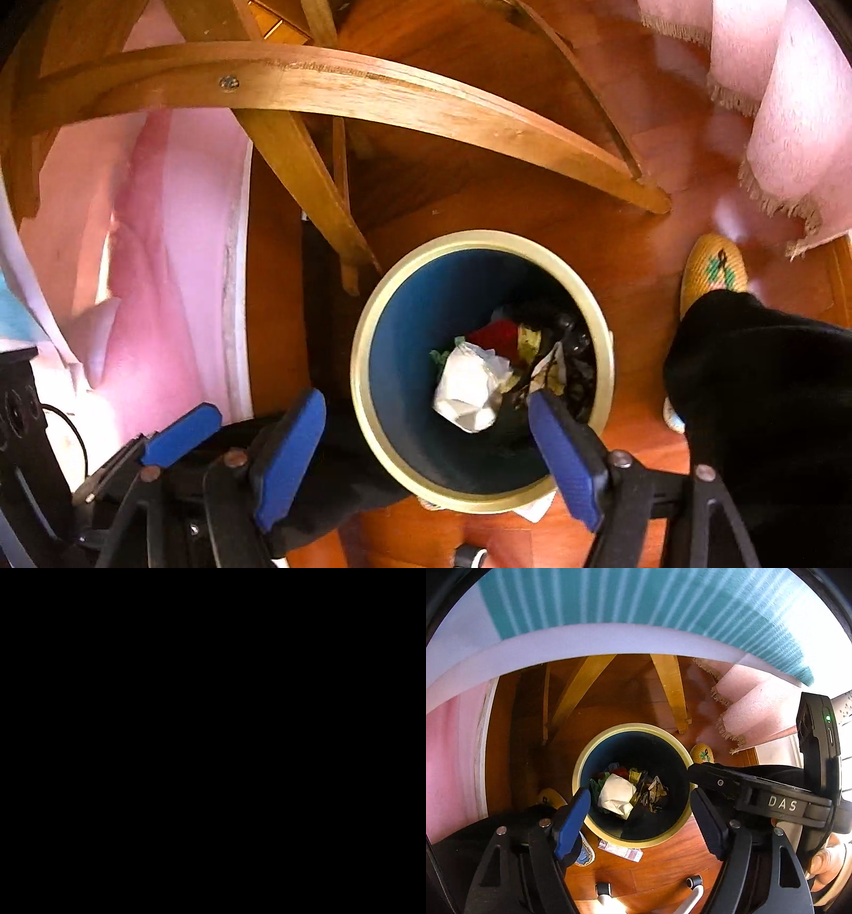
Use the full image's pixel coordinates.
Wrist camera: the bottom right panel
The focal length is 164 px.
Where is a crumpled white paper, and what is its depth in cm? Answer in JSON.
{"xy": [616, 794], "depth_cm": 35.4}
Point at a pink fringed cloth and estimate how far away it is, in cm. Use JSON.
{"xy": [753, 712], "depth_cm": 39.6}
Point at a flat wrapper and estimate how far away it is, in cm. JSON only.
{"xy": [620, 851], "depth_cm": 42.6}
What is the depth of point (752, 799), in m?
0.078
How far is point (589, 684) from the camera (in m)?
0.254
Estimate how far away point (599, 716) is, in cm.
58.1
